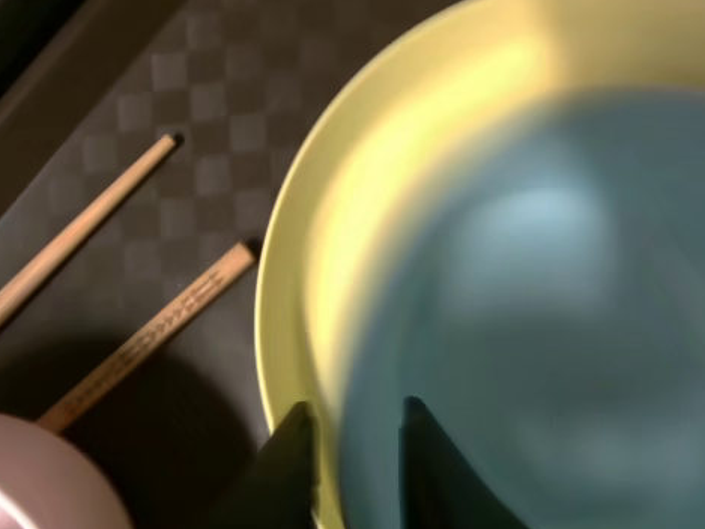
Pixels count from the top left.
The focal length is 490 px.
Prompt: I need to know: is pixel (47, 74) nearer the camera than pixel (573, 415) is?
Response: No.

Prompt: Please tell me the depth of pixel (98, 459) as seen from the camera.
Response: Roughly 5.9 in.

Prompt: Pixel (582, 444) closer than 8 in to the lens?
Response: Yes.

